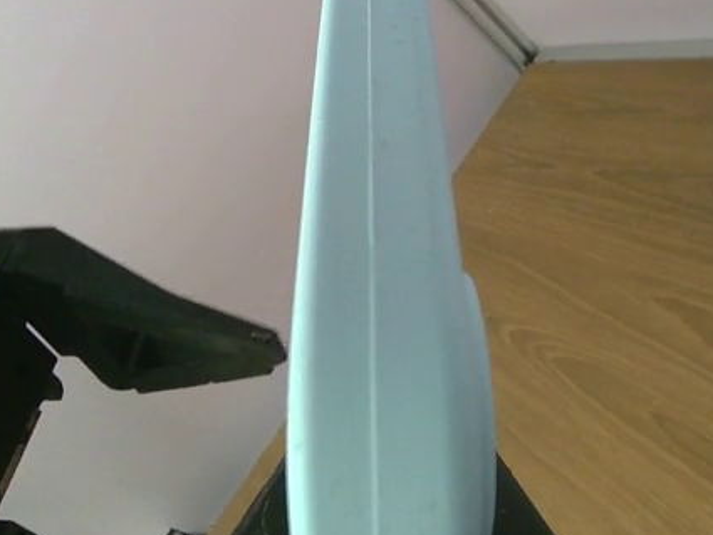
(1) depth check: pixel (x=56, y=160) vs pixel (x=15, y=272), which is farther
Solution: pixel (x=56, y=160)
(2) Which is nearer to us in this shot, pixel (x=695, y=244) or pixel (x=37, y=275)?
Solution: Pixel (x=37, y=275).
(3) Of pixel (x=195, y=123) and pixel (x=623, y=171), which one is farther from the camera?
Solution: pixel (x=195, y=123)
(4) For this image, determine the depth of pixel (x=32, y=478). No need to be exact.
Solution: About 73 cm.
(5) How far is pixel (x=32, y=478) located from pixel (x=195, y=123)? No need to be exact.
Solution: ~42 cm
